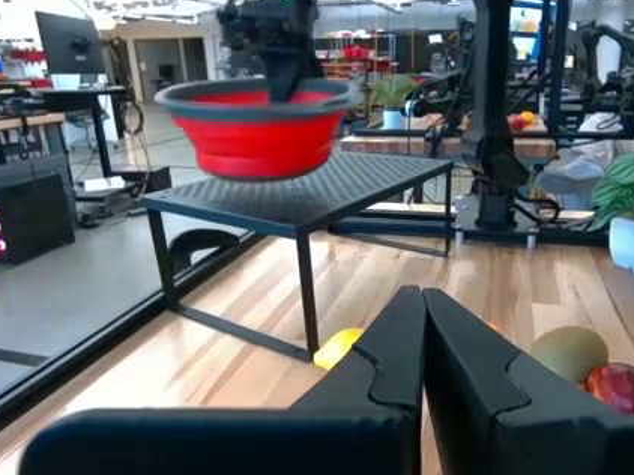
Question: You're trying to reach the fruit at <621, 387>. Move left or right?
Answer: right

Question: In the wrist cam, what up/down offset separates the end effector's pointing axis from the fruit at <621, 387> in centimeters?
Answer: down: 17.1 cm

